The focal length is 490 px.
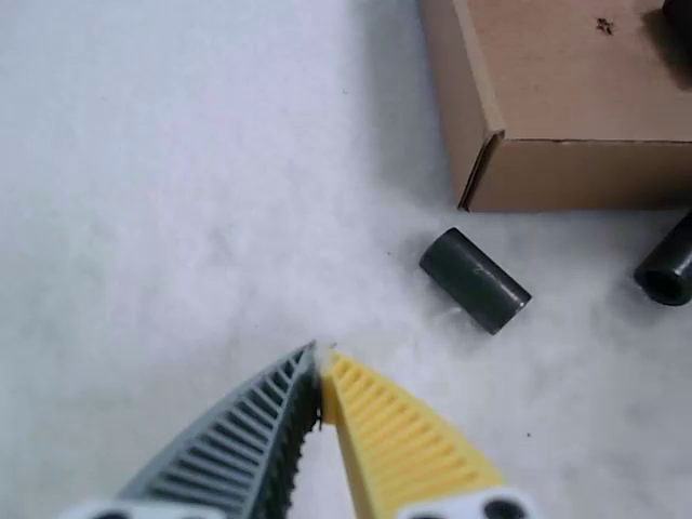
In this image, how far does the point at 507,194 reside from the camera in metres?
0.177

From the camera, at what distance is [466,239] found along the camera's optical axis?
17.1cm

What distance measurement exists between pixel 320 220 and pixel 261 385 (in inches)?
3.61

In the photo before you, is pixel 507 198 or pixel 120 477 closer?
pixel 120 477

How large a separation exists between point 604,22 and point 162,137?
20.6 cm

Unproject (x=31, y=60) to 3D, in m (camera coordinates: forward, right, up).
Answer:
(0.234, -0.152, 0.095)

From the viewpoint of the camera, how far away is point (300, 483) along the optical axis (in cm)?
15.2

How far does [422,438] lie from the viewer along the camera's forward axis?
97 millimetres

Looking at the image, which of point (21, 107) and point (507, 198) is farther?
point (21, 107)

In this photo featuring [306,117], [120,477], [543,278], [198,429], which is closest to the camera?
[198,429]

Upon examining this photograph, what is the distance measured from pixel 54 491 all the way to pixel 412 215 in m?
0.153

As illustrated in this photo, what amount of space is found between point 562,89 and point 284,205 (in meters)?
0.128

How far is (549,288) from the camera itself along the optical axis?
17.6 centimetres

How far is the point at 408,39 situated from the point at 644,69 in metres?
0.104

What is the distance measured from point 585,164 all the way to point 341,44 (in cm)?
12.8

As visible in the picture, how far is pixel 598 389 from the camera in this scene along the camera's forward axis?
0.528 ft

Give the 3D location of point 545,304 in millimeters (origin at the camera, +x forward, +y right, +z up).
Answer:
(174, 70, -16)

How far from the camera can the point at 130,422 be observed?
162 mm

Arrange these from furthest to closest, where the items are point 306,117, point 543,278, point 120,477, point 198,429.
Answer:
point 306,117
point 543,278
point 120,477
point 198,429

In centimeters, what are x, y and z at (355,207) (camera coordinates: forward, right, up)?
(19.4, 0.3, 2.1)

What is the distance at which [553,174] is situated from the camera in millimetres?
167

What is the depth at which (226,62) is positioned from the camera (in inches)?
9.01

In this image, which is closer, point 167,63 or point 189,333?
point 189,333
